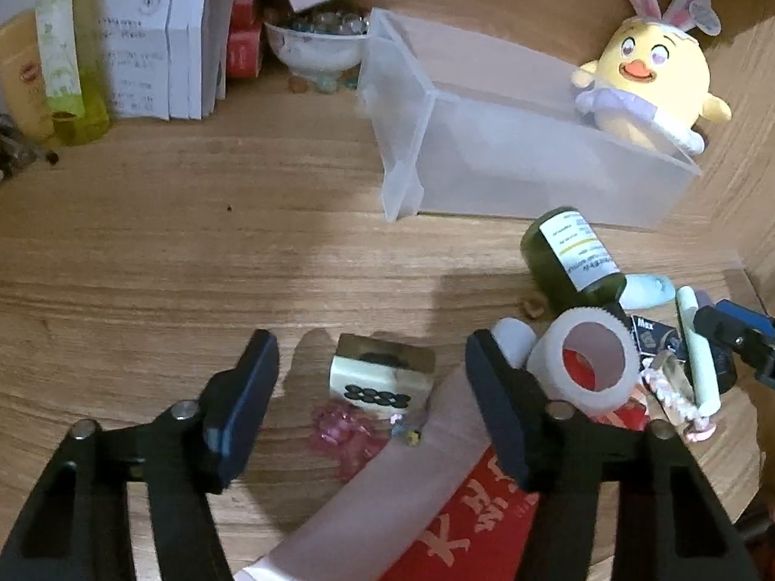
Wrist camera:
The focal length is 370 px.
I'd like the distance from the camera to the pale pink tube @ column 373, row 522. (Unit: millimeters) Roughly 91 millimeters from the viewpoint.
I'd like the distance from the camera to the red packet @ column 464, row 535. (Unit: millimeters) Roughly 94 millimeters from the viewpoint.
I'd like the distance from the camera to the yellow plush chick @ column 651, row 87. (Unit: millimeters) Roughly 292 millimeters from the viewpoint.
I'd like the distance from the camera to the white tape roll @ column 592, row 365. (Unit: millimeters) Roughly 127 millimeters from the viewpoint.
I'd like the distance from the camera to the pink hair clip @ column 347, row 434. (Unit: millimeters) Roughly 121 millimeters from the viewpoint.
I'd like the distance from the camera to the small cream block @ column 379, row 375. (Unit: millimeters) Roughly 115 millimeters from the viewpoint.
